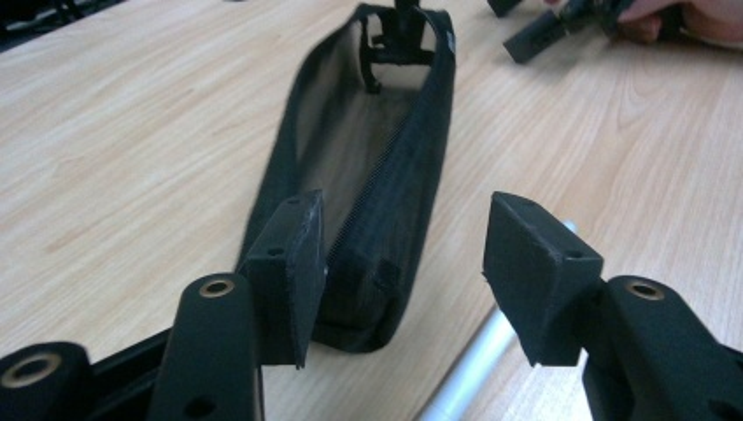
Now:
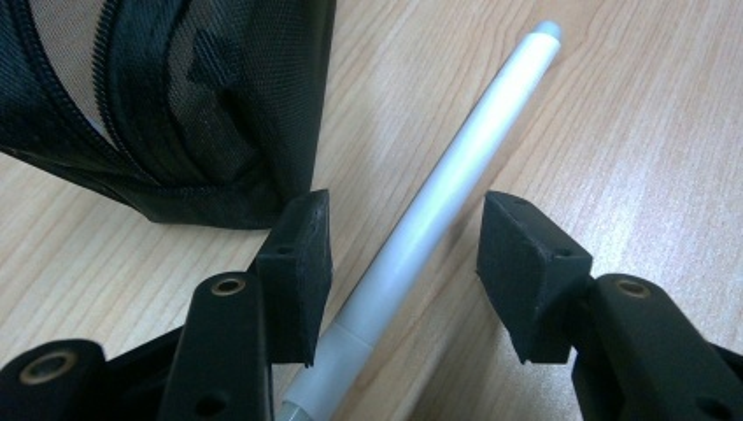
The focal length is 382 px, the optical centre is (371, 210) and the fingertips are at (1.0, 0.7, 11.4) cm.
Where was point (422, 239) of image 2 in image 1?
[490, 356]
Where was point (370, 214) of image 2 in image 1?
[449, 334]
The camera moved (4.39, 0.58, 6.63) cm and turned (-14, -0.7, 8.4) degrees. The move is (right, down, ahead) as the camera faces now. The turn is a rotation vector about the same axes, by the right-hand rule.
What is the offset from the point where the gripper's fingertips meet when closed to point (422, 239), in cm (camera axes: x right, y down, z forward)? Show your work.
In image 1: (490, 356)
Lens distortion: small
Corrected for the turn = (490, 356) rotated by (14, 0.7, -8.4) degrees = (501, 239)
Disparity in x = 501 − 422 = 79 px
Pixels from centre = 501 − 371 = 130 px
Depth = (focal length × move right − pixels from centre × move ahead) / disparity = (382 × 4.39 − 130 × 6.63) / 79 = (1676.98 − 861.9) / 79 = 815.08 / 79 = 10.3 cm
Right of the camera = (x − centre x) × depth / focal length = (422 − 371) × 10.3 / 382 = 1.4 cm
Down from the camera = (y − centre y) × depth / focal length = (239 − 210) × 10.3 / 382 = 0.8 cm
Offset = (right, down, depth) − fingertips = (1.4, 0.8, 10.3) − (1.0, 0.7, 11.4) = (0.4, 0.1, -1.1) cm
Would closing now pinch that exact spot? yes
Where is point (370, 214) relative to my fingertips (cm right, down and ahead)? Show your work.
In image 1: (449, 334)
Lens distortion: small
Corrected for the turn = (449, 334) rotated by (14, 0.7, -8.4) degrees = (460, 225)
Disparity in x = 460 − 370 = 90 px
Pixels from centre = 460 − 371 = 89 px
Depth = (focal length × move right − pixels from centre × move ahead) / disparity = (382 × 4.39 − 89 × 6.63) / 90 = (1676.98 − 590.07) / 90 = 1086.91 / 90 = 12.1 cm
Right of the camera = (x − centre x) × depth / focal length = (370 − 371) × 12.1 / 382 = 0.0 cm
Down from the camera = (y − centre y) × depth / focal length = (214 − 210) × 12.1 / 382 = 0.1 cm
Offset = (right, down, depth) − fingertips = (0.0, 0.1, 12.1) − (1.0, 0.7, 11.4) = (-1.0, -0.6, 0.7) cm
Would closing now pinch that exact spot? maybe
